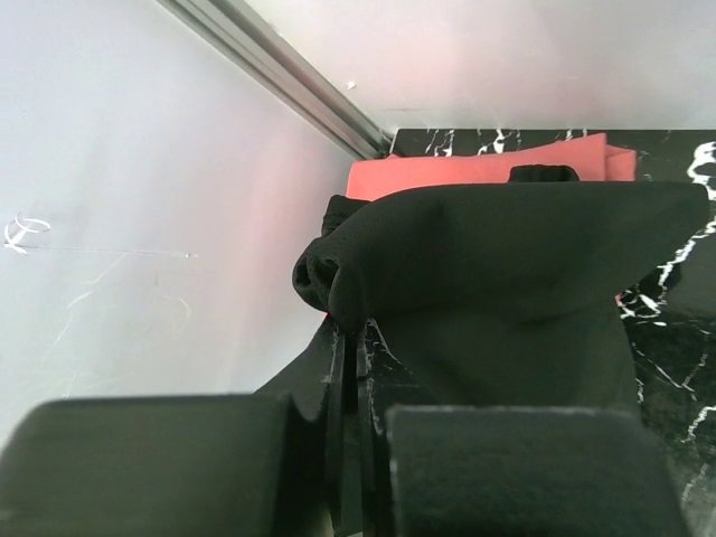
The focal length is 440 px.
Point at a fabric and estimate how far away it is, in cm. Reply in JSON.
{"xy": [597, 161], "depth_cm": 33.0}
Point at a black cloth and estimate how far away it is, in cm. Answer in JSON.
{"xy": [488, 284], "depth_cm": 19.6}
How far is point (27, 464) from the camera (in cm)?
3.1
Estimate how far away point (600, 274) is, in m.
0.216
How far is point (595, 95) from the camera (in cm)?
31.7
